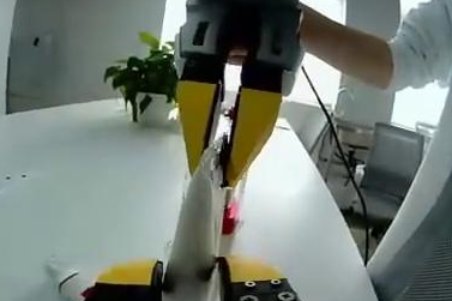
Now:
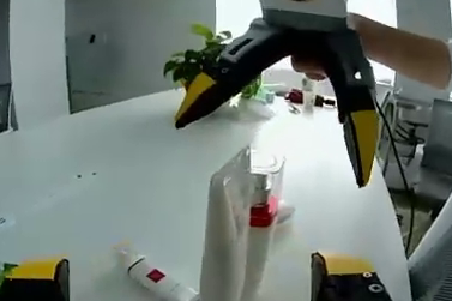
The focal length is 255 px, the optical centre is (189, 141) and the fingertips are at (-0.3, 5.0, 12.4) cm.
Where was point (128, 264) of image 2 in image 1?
[59, 279]
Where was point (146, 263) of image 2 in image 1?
[80, 279]
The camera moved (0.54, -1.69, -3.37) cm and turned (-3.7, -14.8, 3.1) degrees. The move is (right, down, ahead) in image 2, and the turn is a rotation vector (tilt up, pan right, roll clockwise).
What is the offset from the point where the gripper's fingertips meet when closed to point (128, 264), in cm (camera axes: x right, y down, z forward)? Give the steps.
Same point in image 1: (59, 279)
Lens distortion: too large to triangulate
Estimated depth ≈ 25.5 cm
Right of the camera ≈ -6.8 cm
Down from the camera ≈ 13.7 cm
Offset = (right, down, depth) - fingertips = (-6.8, 13.7, 25.5) - (-0.3, 5.0, 12.4) = (-6.5, 8.7, 13.1) cm
Would closing now pinch that exact spot? no
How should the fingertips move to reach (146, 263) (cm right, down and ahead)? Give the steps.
Same point in image 1: (80, 279)
Lens distortion: too large to triangulate
Estimated depth ≈ 25.6 cm
Right of the camera ≈ -4.8 cm
Down from the camera ≈ 13.4 cm
Offset = (right, down, depth) - fingertips = (-4.8, 13.4, 25.6) - (-0.3, 5.0, 12.4) = (-4.5, 8.4, 13.2) cm
Would closing now pinch that exact spot? no
